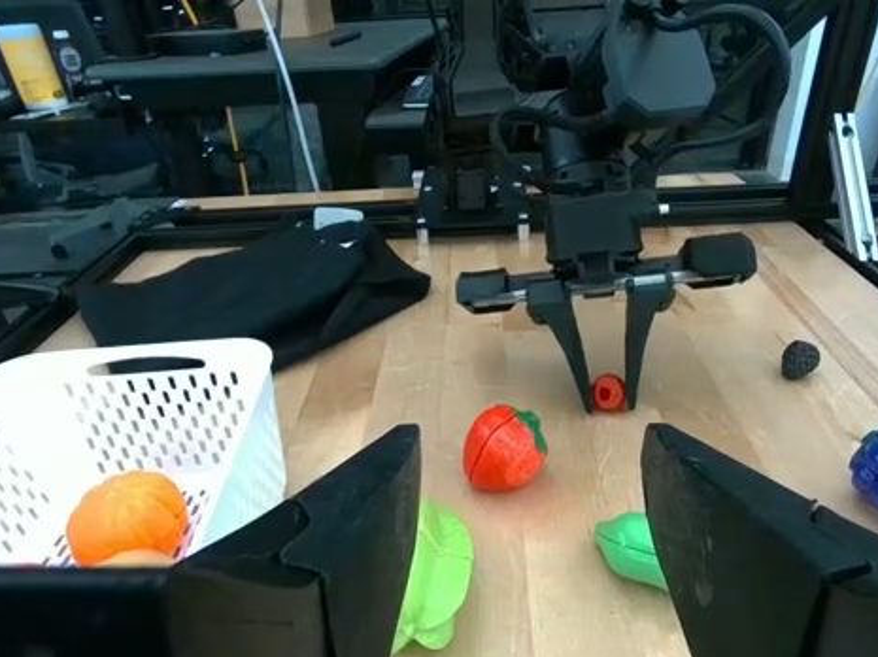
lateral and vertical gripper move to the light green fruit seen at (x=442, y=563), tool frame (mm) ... left: 26, down: 119
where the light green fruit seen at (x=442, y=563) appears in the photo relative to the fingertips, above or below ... below
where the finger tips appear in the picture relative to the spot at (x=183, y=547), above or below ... above
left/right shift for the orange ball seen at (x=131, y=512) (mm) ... left: 173
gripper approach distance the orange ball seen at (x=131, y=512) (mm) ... 142
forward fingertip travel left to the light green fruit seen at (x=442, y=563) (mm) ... 114
